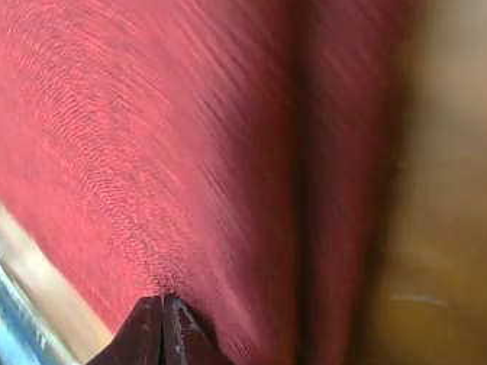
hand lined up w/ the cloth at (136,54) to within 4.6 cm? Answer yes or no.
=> no
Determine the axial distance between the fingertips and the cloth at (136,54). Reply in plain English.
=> Only counting the approach direction, the cloth at (136,54) is forward of the fingertip plane by 1.0 cm.
